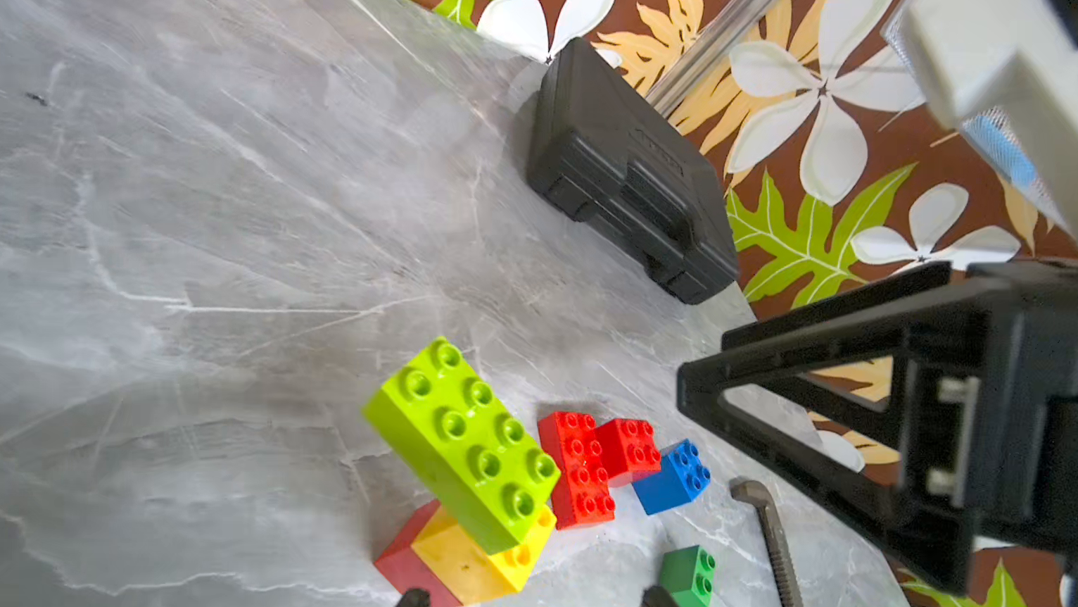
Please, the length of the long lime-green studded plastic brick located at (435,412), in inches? 2.4
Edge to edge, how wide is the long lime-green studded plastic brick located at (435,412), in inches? 1.3
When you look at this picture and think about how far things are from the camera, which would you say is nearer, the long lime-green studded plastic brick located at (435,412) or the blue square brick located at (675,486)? long lime-green studded plastic brick
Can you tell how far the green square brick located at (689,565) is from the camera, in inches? 11.8
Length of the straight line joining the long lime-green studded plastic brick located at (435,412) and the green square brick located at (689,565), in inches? 9.0
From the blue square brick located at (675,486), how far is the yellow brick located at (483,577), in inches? 7.2
